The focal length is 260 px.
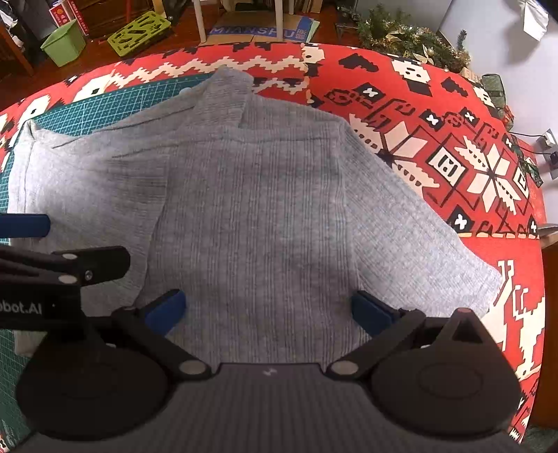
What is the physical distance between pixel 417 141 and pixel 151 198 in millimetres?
217

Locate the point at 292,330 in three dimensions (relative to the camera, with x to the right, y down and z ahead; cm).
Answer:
(1.4, 5.9, 14.2)

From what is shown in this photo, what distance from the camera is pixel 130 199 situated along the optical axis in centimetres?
15.6

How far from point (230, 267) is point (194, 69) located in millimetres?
202

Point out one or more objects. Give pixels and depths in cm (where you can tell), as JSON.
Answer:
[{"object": "green bin", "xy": [64, 43]}, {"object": "red patterned cloth", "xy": [453, 156], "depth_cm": 18.6}, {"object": "green crate", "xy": [138, 33], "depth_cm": 89.0}, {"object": "wall socket", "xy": [549, 143]}]

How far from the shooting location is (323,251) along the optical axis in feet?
0.505

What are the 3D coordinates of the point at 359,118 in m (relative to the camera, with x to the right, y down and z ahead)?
(0.077, -0.094, 0.196)

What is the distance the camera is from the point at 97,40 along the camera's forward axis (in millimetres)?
1013

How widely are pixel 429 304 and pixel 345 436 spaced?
15.1 cm

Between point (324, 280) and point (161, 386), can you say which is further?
point (324, 280)

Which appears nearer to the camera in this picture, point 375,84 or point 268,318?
point 268,318

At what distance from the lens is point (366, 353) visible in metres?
0.060

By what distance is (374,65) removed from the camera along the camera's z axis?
0.218 metres

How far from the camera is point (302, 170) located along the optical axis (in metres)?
0.168

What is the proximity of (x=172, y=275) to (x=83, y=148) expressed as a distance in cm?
14.4

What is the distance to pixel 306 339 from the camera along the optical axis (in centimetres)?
14.1

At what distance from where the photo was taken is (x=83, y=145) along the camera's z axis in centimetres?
17.5

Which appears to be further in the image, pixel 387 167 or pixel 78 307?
pixel 387 167
